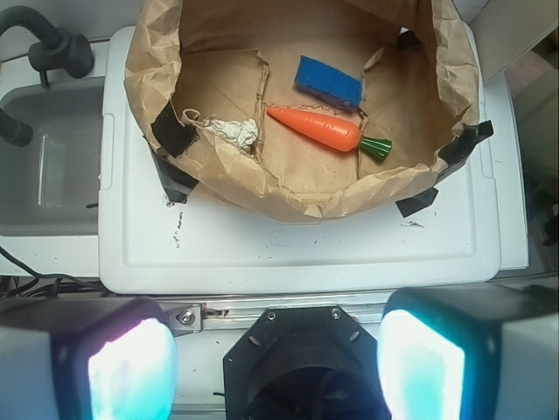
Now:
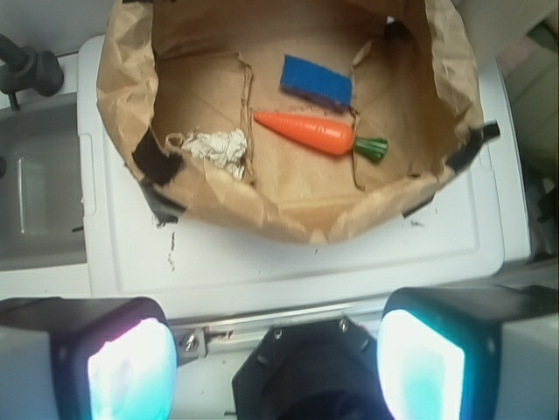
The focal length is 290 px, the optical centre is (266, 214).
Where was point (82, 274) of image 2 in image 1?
[92, 244]
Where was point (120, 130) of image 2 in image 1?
[142, 104]
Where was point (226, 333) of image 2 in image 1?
[222, 312]
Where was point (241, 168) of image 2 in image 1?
[250, 154]
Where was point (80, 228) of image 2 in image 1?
[95, 205]
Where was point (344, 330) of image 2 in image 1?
[335, 317]
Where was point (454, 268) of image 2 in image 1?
[449, 271]
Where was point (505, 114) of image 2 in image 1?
[510, 128]
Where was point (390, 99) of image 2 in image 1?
[398, 104]
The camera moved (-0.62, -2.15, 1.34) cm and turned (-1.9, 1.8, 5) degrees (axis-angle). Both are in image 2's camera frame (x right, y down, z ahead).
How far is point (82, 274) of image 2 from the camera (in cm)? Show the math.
Same point in image 1: (92, 244)
Lens distortion: too large to triangulate
Depth ≈ 29.2 cm
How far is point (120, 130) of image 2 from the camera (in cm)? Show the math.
Same point in image 1: (142, 104)
Lens distortion: small
With the camera's turn undone = (142, 104) rotated by (1.9, -1.8, -5) degrees = (120, 103)
Parallax in y = 103 - 130 = -27 px
Pixels from centre = 103 - 214 = -111 px
Depth = (focal length · move down - pixels from centre · move ahead) / parallax = (290 · (-2.15) - (-111) · 1.34) / (-27) = (-623.5 - (-148.74)) / (-27) = -474.76 / (-27) = 17.6 cm
